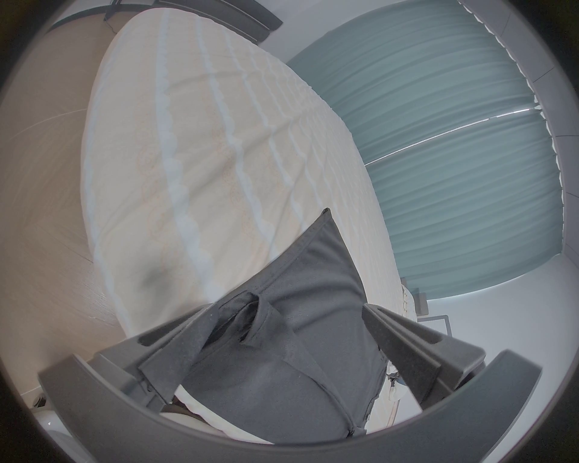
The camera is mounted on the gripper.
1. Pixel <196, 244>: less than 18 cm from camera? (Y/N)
Y
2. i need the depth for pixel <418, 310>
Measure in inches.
Around 49.8 in.
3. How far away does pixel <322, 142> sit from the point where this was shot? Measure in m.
It's roughly 0.412 m from the lens.
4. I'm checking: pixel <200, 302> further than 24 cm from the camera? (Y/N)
N
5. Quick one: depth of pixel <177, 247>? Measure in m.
I'd estimate 0.099 m.
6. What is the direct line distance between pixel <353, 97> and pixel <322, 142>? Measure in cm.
My estimate is 147.5 cm.
